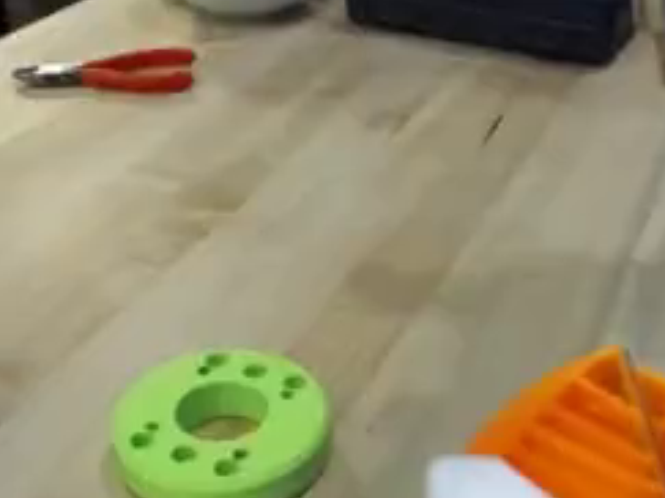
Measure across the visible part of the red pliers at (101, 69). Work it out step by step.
Actual span ≈ 12.6 cm
Opposite edges: (17, 69), (190, 69)
Apparent span = 190 − 17 = 173 px
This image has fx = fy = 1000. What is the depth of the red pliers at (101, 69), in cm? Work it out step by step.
Distance from the camera = focal length × actual span ÷ apparent span = 1000 × 12.6 ÷ 173 = 72.8 cm
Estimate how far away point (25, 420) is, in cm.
43.2
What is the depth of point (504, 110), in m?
0.71
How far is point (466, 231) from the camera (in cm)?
57.0
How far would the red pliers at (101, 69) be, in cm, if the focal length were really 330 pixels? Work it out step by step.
Distance from the camera = focal length × actual span ÷ apparent span = 330 × 12.6 ÷ 173 = 24.0 cm
